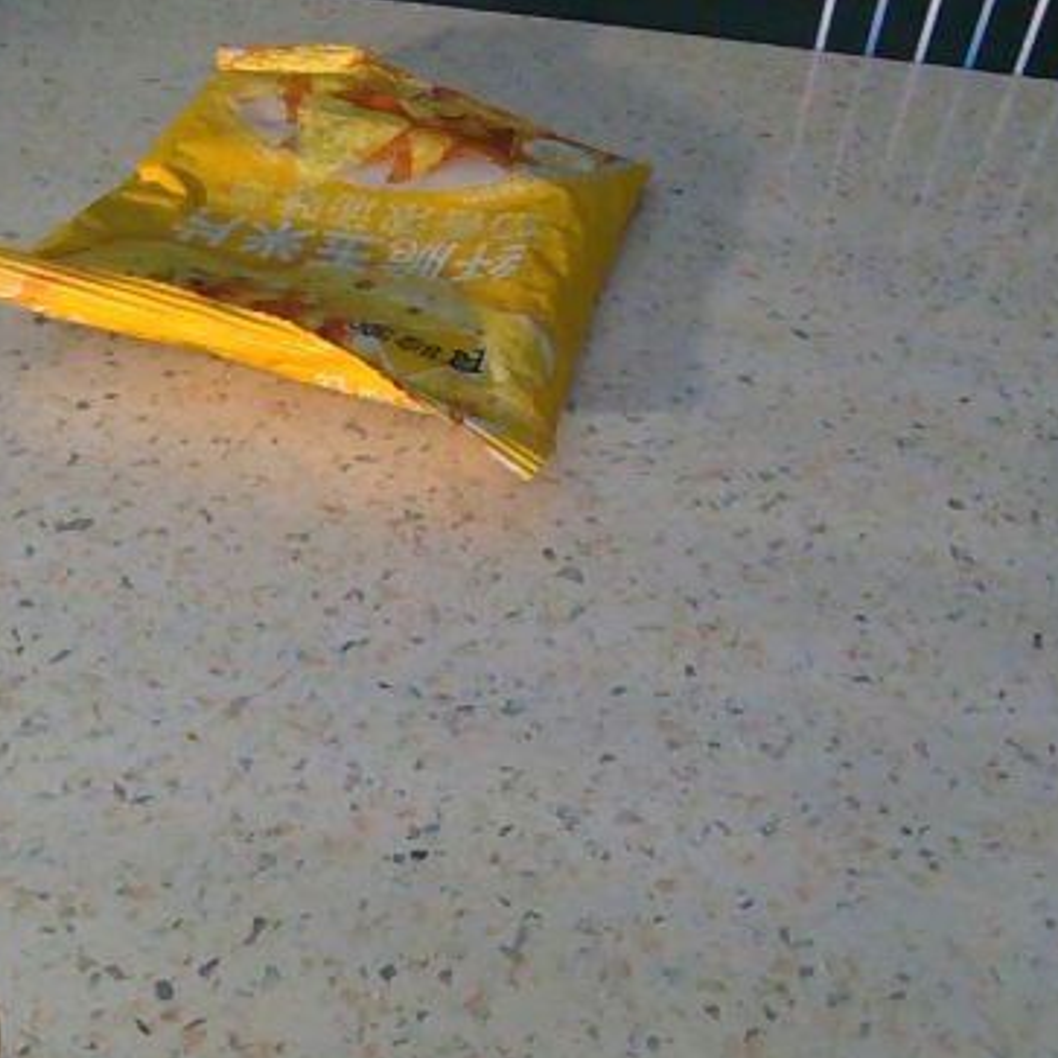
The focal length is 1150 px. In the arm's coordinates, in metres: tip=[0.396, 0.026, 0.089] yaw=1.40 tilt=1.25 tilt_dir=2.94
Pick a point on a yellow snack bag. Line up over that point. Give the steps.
Yellow snack bag: at (327, 252)
Where the gripper would land: below the image
Offset right in the image ≈ -0.049 m
Offset up in the image ≈ 0.214 m
Image right, in the arm's axes = (cos(yaw), sin(yaw)) = (cos(1.40), sin(1.40)) = (0.170, 0.985)
Image up, in the arm's axes = (-sin(yaw), cos(yaw)) = (-0.985, 0.170)
Move = offset right × image right + offset up × image up = -0.049 × (0.170, 0.985) + 0.214 × (-0.985, 0.170) = (-0.219, -0.012) m
New position = tip + move = (0.396, 0.026) + (-0.219, -0.012) = (0.177, 0.014) m
Distance to move = √((-0.219)² + (-0.012)²) = 0.219 m
Lined up before the move (within 0.02 m)? 0.219 ≥ 0.02, so no
